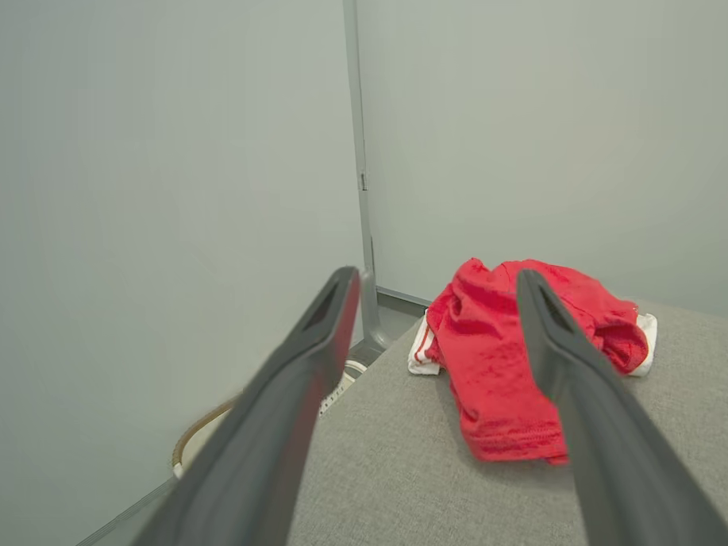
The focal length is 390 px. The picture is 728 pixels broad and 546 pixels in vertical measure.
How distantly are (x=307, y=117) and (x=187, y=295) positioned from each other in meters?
0.338

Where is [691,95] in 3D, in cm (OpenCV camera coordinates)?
(54.1, -29.6, 54.8)

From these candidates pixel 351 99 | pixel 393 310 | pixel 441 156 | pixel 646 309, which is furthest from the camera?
pixel 393 310

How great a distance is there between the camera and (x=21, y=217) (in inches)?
17.20

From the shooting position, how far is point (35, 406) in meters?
0.488

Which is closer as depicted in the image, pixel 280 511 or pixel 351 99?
pixel 280 511

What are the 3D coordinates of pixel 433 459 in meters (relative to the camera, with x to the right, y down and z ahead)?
(0.055, 0.148, 0.303)

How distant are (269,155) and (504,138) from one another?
0.473 m

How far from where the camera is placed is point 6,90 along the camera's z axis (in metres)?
0.398

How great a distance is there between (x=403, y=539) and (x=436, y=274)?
0.788m

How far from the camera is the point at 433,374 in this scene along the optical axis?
0.388m

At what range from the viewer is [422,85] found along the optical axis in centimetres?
83.4

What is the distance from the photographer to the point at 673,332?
0.388 metres

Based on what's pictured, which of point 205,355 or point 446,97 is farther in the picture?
point 446,97

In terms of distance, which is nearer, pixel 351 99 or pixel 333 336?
pixel 333 336

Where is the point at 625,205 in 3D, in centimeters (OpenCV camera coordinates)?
(50.1, -13.0, 67.1)

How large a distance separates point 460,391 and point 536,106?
64.3cm

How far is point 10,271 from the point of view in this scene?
17.41 inches

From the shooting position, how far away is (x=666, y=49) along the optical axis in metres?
0.548

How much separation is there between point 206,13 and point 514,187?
24.32 inches

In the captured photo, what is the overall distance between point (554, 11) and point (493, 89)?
6.65 inches

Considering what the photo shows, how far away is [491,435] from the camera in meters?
0.272

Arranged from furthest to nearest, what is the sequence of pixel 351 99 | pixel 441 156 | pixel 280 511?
pixel 441 156 → pixel 351 99 → pixel 280 511
